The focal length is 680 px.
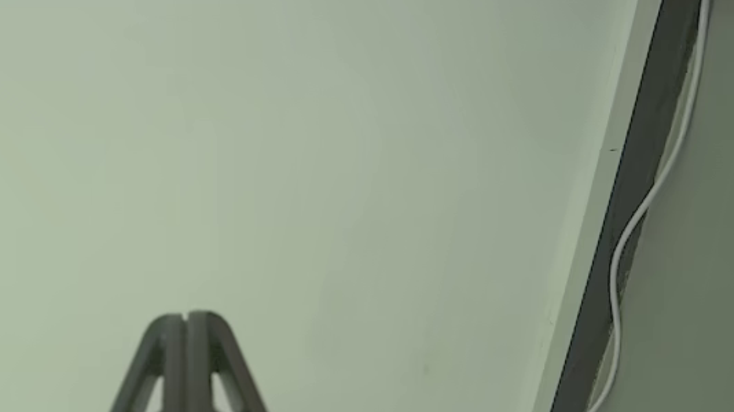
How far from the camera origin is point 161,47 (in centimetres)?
55.6

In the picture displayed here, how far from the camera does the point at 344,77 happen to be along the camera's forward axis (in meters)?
0.612

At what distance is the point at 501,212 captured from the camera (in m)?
0.704

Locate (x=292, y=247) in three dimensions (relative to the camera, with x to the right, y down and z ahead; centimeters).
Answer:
(-7.0, 3.9, 66.1)

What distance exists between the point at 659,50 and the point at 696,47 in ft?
0.085

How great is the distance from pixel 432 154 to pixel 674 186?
20.7 cm

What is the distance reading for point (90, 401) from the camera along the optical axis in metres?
0.658

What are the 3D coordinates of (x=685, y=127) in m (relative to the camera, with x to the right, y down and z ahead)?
(0.257, -0.063, 0.679)

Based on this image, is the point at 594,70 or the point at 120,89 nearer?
the point at 120,89

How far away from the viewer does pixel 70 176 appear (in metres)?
0.571

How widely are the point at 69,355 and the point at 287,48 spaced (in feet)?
1.189

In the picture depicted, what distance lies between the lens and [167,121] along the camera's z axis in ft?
1.902

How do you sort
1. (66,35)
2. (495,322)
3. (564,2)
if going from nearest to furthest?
(66,35), (564,2), (495,322)

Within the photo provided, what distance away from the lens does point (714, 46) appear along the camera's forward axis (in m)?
0.650

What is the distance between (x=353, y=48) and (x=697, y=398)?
41.8 centimetres

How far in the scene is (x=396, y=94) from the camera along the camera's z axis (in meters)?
0.630

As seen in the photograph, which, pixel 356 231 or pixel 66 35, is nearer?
pixel 66 35

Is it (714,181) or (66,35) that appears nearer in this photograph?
(66,35)

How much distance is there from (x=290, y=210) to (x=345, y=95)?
0.113 metres

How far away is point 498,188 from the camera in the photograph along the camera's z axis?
2.276ft

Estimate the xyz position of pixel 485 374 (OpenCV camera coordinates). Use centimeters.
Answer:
(12.2, 18.0, 77.8)

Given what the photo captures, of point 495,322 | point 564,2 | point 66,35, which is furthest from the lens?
point 495,322

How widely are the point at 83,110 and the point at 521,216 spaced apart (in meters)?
0.418
